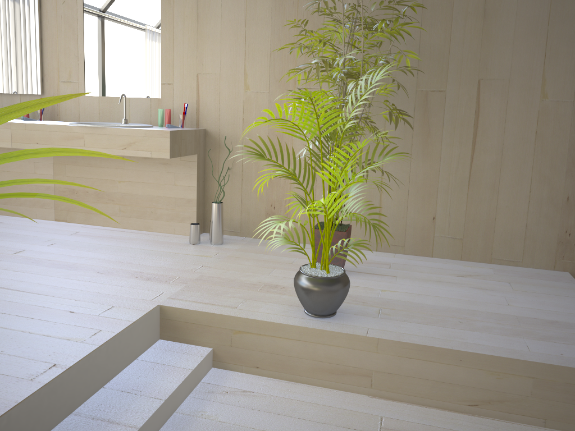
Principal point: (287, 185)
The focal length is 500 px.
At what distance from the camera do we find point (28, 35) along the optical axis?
387cm

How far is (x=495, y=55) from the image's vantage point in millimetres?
3046

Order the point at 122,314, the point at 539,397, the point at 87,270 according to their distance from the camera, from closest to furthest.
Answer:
1. the point at 539,397
2. the point at 122,314
3. the point at 87,270

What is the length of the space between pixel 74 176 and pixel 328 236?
2450 millimetres

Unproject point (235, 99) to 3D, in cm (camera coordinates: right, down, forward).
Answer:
(-37, -61, 352)

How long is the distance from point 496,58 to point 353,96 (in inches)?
53.8

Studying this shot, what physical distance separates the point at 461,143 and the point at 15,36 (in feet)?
11.3

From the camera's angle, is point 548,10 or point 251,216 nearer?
point 548,10

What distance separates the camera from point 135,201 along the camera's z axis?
369 centimetres

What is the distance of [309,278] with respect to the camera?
7.18 ft

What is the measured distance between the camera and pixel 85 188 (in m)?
3.79

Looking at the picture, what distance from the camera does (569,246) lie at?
3.08 meters

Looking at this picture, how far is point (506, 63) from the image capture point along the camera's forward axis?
3036 millimetres

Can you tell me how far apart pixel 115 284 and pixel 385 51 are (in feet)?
7.06

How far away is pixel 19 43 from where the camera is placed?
12.8 feet

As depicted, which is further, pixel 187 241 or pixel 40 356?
pixel 187 241

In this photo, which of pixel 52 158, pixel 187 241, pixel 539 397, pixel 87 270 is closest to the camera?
pixel 539 397

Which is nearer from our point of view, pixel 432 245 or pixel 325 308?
pixel 325 308

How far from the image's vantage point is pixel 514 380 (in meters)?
1.95

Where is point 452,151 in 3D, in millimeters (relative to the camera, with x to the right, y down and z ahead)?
(1059, -221, 3184)

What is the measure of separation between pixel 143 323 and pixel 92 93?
2264mm

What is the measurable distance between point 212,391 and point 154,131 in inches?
65.9

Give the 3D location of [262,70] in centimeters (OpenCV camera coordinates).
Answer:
(-17, -80, 344)
